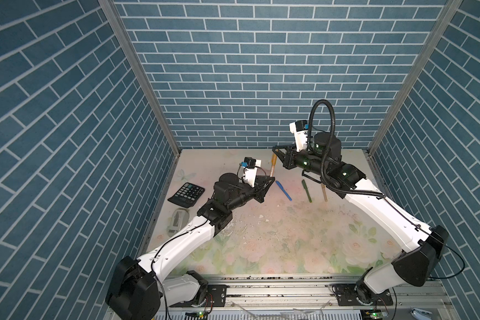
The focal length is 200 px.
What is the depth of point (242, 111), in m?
1.064
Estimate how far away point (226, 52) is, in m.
0.844
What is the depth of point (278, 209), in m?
0.992
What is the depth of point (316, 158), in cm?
55.6
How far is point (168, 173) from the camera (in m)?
1.189
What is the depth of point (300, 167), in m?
0.621
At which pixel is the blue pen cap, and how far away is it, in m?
(279, 184), 1.078 m
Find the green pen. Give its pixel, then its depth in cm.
(309, 195), 103.5 cm
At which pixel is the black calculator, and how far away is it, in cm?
(187, 196), 100.6 cm
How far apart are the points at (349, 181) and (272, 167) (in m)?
0.274
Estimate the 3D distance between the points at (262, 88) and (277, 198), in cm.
53.8
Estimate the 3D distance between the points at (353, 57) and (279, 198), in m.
0.711
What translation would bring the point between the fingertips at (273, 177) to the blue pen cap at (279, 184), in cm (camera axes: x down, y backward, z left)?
4.9, -34.5, -4.1
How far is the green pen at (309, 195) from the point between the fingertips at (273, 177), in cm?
37.1
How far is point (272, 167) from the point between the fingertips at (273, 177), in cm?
4.5
